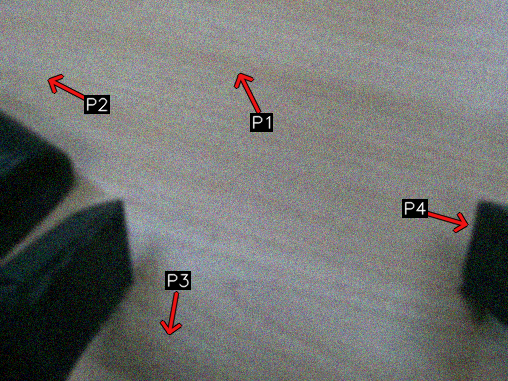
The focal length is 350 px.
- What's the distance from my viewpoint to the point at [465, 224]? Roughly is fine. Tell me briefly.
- Approximately 10 cm.
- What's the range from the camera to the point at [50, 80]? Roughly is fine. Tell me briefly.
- It's about 13 cm away.
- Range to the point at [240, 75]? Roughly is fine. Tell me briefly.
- Somewhere near 13 cm.
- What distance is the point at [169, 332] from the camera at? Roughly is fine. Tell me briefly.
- The depth is 9 cm.
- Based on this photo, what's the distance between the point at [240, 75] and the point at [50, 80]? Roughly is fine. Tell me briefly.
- About 7 cm apart.
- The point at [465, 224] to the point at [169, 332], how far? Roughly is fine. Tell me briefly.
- About 9 cm.
